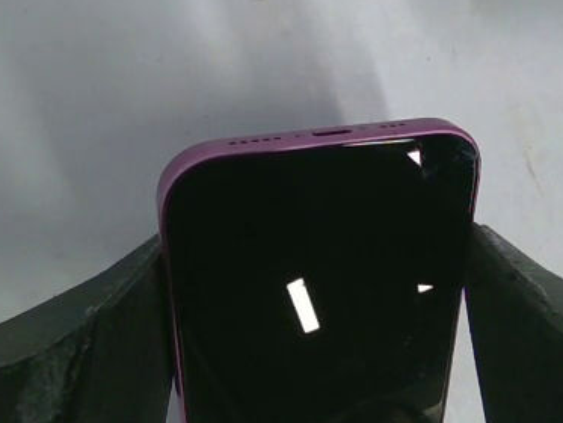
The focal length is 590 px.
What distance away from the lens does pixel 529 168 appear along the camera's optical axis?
19.0 centimetres

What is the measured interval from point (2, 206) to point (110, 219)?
0.080 ft

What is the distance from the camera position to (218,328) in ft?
0.419

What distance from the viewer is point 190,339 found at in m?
0.128

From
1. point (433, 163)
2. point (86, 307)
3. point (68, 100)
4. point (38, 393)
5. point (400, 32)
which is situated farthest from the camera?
point (400, 32)

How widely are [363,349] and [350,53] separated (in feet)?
0.263

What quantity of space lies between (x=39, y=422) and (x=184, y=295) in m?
0.049

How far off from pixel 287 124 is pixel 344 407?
0.074 metres

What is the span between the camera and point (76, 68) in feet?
0.467

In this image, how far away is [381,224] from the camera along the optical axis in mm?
124

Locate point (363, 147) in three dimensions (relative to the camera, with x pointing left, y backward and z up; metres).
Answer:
(-0.016, -0.117, 0.013)

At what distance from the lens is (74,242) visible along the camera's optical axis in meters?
0.152

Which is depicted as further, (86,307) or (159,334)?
(159,334)

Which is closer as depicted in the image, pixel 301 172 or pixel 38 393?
pixel 38 393

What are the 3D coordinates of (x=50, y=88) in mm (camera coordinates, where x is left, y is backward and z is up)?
(54, -142, 29)

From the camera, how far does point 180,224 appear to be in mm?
118

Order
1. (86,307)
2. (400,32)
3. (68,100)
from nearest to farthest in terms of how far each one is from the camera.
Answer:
(86,307)
(68,100)
(400,32)

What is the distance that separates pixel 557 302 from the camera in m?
0.091

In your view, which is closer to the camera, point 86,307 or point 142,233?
point 86,307

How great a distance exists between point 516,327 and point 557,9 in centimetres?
12.8

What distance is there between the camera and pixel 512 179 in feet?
0.621

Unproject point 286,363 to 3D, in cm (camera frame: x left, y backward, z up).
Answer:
(-0.1, -13.4, -3.3)

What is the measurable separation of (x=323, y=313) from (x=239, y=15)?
7.8cm
